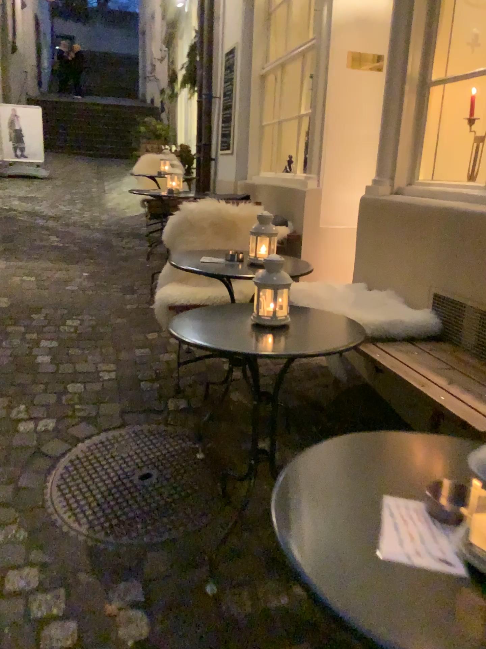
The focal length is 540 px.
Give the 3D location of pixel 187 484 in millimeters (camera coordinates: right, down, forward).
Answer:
(-208, 633, 2047)

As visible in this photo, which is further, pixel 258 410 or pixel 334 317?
pixel 258 410

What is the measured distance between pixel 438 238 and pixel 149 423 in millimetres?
1460

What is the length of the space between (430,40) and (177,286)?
163 cm

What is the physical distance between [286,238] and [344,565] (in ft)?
10.4

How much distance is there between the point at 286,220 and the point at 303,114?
1022mm

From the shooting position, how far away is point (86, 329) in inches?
129

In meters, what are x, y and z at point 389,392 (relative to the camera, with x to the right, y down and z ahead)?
(0.68, 0.35, 2.47)

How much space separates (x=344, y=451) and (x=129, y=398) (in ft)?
5.83

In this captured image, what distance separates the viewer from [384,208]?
254 cm

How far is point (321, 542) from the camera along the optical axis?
732 millimetres

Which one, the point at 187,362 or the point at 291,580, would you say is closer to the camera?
the point at 291,580

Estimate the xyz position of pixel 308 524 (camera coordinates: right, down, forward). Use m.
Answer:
(0.10, 0.30, 0.77)

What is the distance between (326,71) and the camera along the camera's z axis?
3.37 meters

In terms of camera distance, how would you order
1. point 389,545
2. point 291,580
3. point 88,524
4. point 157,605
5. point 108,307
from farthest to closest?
point 108,307
point 88,524
point 291,580
point 157,605
point 389,545

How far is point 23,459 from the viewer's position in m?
2.10

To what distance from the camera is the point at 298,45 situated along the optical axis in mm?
4324

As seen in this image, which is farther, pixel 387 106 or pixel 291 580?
pixel 387 106

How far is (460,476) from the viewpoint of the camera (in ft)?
2.97

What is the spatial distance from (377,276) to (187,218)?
101cm

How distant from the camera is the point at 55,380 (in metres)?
2.67

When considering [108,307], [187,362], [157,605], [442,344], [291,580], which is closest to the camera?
[157,605]

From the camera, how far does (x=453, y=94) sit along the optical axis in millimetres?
2664
